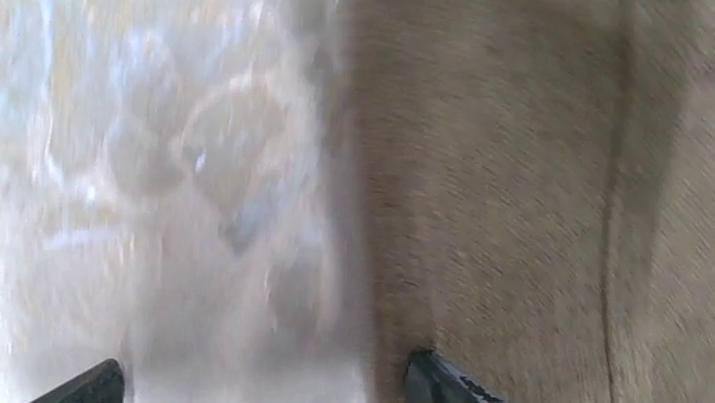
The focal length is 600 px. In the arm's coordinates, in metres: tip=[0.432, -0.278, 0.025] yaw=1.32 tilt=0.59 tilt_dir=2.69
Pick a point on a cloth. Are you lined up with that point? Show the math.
Cloth: pixel (617, 86)
Going straight down, the gripper lands at: (270, 353)
Offset right in the picture ≈ 0.090 m
Offset up in the picture ≈ 0.068 m
Picture right, in the arm's axes = (cos(yaw), sin(yaw)) = (cos(1.32), sin(1.32)) = (0.248, 0.969)
Picture up, in the arm's axes = (-sin(yaw), cos(yaw)) = (-0.969, 0.248)
Move = offset right × picture right + offset up × picture up = 0.090 × (0.248, 0.969) + 0.068 × (-0.969, 0.248) = (-0.044, 0.104) m
Target = tip + move = (0.432, -0.278) + (-0.044, 0.104) = (0.388, -0.174) m
Distance to move = √((-0.044)² + 0.104²) = 0.113 m
Lined up (within 0.02 m)? 0.113 ≥ 0.02, so no
